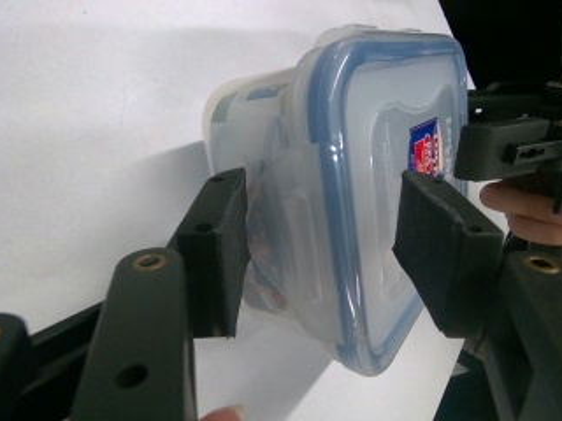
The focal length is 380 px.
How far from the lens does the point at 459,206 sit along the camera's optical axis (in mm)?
82

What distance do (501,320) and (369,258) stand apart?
3.8 centimetres

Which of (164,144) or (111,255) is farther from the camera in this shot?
(164,144)

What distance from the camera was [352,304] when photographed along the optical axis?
0.098 m

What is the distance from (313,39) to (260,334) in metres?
0.169

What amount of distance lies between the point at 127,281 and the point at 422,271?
65mm

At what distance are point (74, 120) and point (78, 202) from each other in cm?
2.5

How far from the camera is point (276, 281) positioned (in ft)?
0.362

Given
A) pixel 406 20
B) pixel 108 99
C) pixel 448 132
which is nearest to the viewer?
pixel 108 99

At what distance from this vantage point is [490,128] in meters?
0.142

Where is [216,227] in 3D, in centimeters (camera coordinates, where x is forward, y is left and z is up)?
(7.8, 1.3, -0.3)

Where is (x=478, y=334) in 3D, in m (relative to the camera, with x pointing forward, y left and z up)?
(0.080, -0.043, -0.027)

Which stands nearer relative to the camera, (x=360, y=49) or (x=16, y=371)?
(x=16, y=371)

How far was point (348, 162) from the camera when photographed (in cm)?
9.1

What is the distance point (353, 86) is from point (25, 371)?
0.284ft

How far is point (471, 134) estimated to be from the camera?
0.144 meters

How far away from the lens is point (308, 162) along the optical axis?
0.297 feet

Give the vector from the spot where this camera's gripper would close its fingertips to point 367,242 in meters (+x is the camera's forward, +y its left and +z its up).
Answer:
(-0.010, -0.008, -0.002)

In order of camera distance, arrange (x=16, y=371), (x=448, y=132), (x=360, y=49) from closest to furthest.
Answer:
(x=16, y=371)
(x=360, y=49)
(x=448, y=132)

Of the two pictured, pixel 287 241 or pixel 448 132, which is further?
pixel 448 132

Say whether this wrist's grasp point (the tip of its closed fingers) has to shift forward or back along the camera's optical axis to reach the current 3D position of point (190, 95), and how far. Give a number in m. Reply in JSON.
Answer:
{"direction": "forward", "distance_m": 0.032}

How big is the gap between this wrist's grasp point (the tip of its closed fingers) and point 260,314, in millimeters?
45

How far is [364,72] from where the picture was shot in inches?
3.82

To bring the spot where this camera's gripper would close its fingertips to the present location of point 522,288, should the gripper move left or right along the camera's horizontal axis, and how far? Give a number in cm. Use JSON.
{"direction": "right", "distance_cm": 2.5}

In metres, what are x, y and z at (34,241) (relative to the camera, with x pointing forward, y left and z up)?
(0.096, 0.061, -0.008)

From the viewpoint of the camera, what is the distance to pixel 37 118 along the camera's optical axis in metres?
0.105
